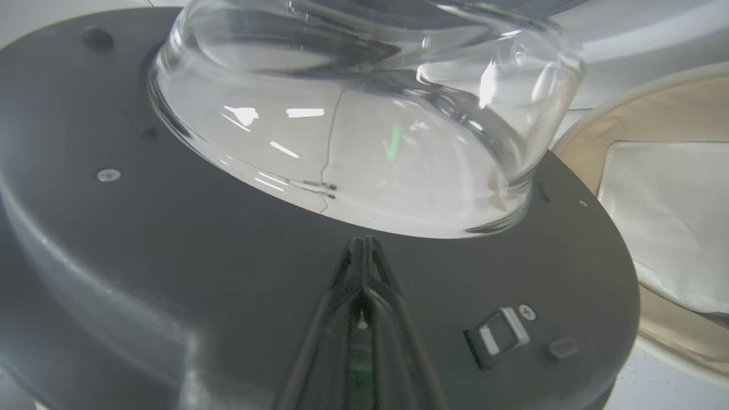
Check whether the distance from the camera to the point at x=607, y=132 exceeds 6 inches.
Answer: Yep.
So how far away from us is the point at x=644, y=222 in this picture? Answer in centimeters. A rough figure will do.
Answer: 35 centimeters.
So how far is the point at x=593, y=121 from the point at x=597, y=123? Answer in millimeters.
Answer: 6 millimeters.
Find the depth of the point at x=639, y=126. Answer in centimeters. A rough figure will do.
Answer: 29 centimeters.
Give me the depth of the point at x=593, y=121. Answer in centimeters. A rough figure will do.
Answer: 31 centimeters.
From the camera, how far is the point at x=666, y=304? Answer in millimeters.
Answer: 308 millimeters.
